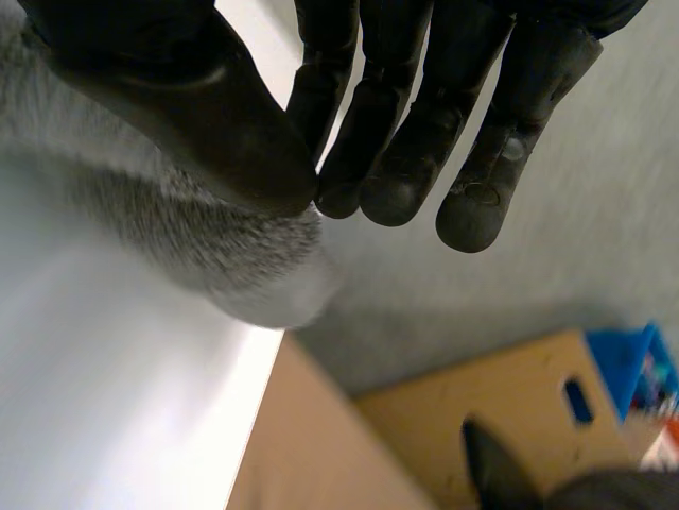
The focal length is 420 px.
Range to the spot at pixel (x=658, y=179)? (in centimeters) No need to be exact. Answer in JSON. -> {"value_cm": 61}
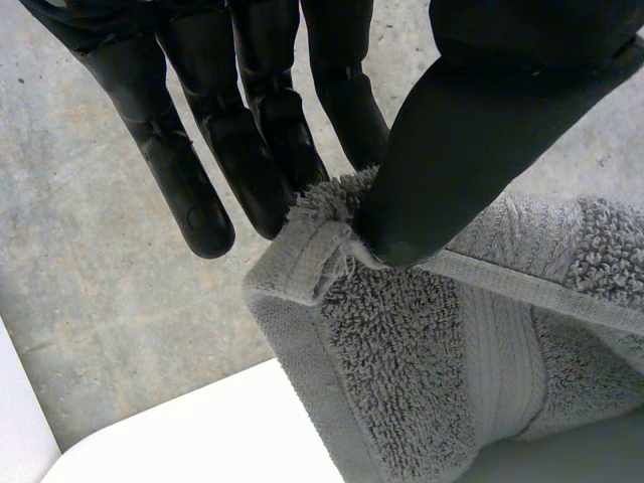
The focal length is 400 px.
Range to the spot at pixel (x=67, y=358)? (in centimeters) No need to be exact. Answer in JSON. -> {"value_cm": 53}
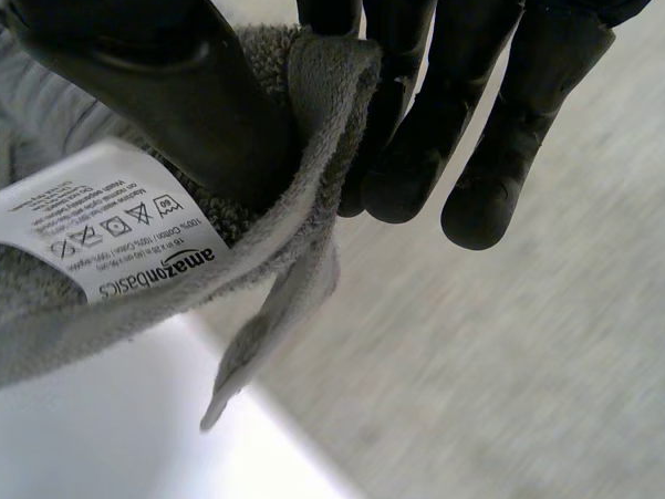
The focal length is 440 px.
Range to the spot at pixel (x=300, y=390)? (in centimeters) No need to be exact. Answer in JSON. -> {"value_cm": 62}
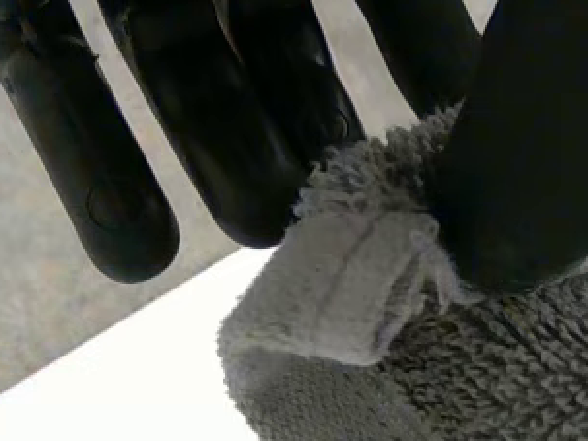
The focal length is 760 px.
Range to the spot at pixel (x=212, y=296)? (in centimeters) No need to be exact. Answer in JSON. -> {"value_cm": 57}
